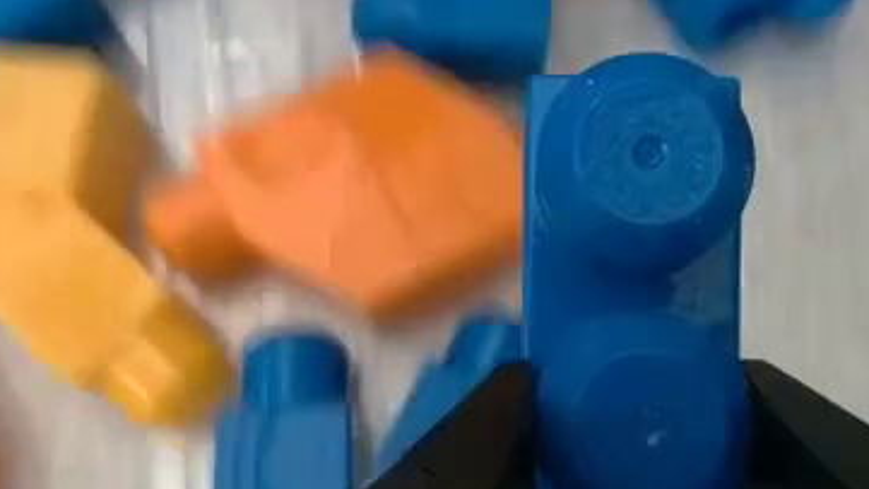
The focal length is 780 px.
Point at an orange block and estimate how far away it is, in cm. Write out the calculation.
Location: (357, 186)
Opposite edges: (210, 276), (509, 126)
Size in the image = √((509 - 210)² + (276 - 126)²) = 335 px
Actual size ≈ 9.1 cm
Depth = focal length · actual size / size in the image = 780 · 9.1 / 335 = 21.2 cm
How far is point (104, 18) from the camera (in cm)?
23.0
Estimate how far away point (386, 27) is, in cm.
22.7
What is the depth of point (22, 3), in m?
0.207
